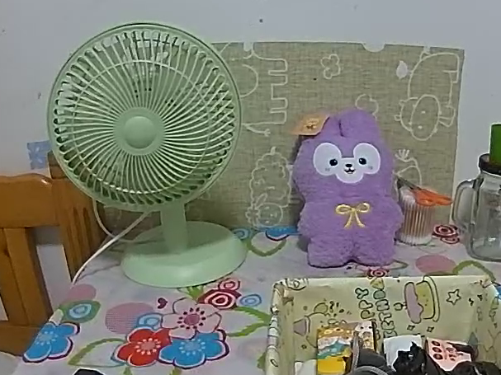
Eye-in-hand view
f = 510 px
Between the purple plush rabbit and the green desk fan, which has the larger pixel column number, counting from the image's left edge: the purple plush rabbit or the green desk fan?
the purple plush rabbit

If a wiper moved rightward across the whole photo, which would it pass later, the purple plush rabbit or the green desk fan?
the purple plush rabbit

